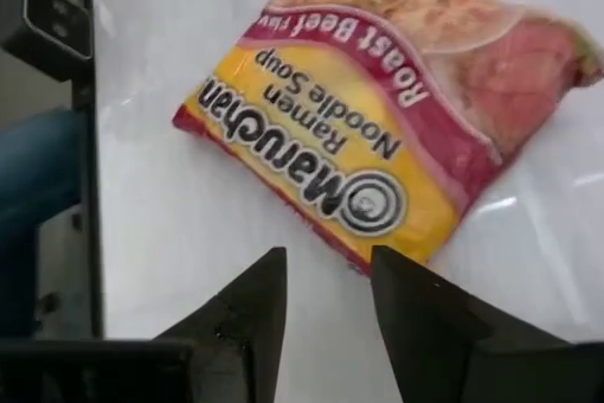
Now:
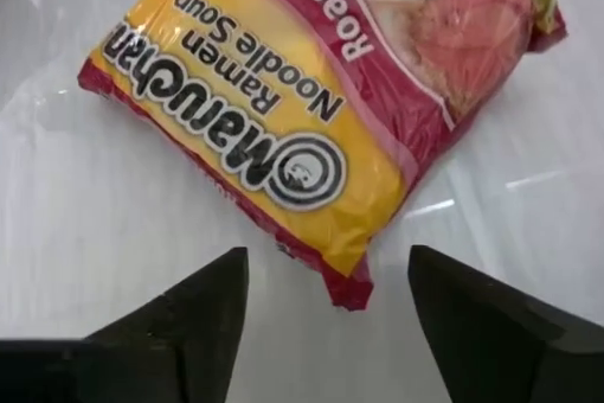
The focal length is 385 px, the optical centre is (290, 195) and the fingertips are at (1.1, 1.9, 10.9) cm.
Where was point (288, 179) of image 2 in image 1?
[356, 210]
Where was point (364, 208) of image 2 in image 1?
[421, 235]
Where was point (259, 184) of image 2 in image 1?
[332, 214]
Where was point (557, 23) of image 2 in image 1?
[596, 66]
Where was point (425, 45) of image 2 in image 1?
[474, 91]
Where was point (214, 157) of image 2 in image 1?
[294, 191]
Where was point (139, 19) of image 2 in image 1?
[225, 73]
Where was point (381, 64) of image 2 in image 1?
[435, 109]
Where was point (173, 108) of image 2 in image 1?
[258, 150]
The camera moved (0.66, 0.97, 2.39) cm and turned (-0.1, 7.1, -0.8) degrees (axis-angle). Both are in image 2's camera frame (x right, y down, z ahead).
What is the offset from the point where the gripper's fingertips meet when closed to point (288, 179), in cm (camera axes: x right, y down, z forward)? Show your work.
Match in image 1: (356, 210)
Lens distortion: small
Without the rotation = (356, 210) rotated by (0.1, -7.1, 0.8) degrees = (307, 210)
Shift in y = 210 − 179 = 31 px
Pixels from centre = 210 − 195 = 15 px
Depth = (focal length × move down − pixels from centre × move ahead) ÷ shift = (385 × 0.97 − 15 × 2.39) ÷ 31 = (373.45 − 35.85) ÷ 31 = 337.6 ÷ 31 = 10.9 cm
Right of the camera = (x − centre x) × depth ÷ focal length = (288 − 290) × 10.9 ÷ 385 = -0.1 cm
Down from the camera = (y − centre y) × depth ÷ focal length = (179 − 195) × 10.9 ÷ 385 = -0.5 cm
Offset = (right, down, depth) − fingertips = (-0.1, -0.5, 10.9) − (1.1, 1.9, 10.9) = (-1.2, -2.4, 0.0) cm
Would closing now pinch that exact spot? no
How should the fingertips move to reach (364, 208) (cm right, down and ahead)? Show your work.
Match in image 1: (421, 235)
Lens distortion: small
Without the rotation = (421, 235) rotated by (0.1, -7.1, 0.8) degrees = (369, 234)
Shift in y = 234 − 208 = 26 px
Pixels from centre = 234 − 195 = 39 px
Depth = (focal length × move down − pixels from centre × move ahead) ÷ shift = (385 × 0.97 − 39 × 2.39) ÷ 26 = (373.45 − 93.21) ÷ 26 = 280.24 ÷ 26 = 10.8 cm
Right of the camera = (x − centre x) × depth ÷ focal length = (364 − 290) × 10.8 ÷ 385 = 2.1 cm
Down from the camera = (y − centre y) × depth ÷ focal length = (208 − 195) × 10.8 ÷ 385 = 0.4 cm
Offset = (right, down, depth) − fingertips = (2.1, 0.4, 10.8) − (1.1, 1.9, 10.9) = (1.0, -1.5, -0.1) cm
Would closing now pinch that exact spot? maybe
